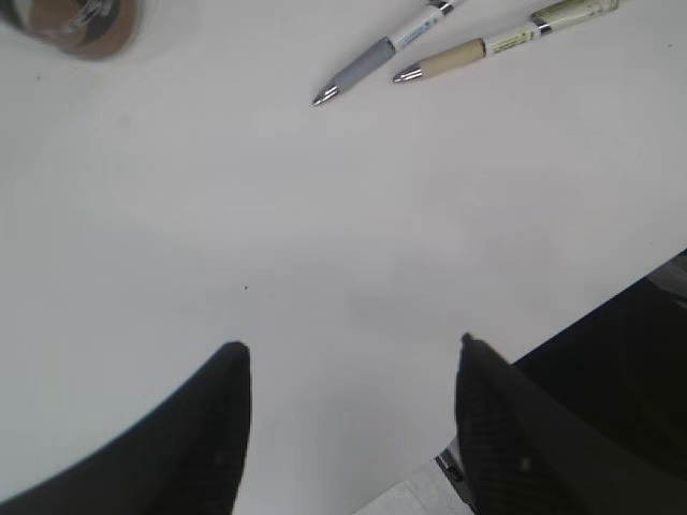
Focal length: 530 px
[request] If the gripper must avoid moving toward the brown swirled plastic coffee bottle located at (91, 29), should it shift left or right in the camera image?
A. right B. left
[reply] A
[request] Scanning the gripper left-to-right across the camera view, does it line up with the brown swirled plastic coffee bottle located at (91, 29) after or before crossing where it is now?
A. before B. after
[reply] A
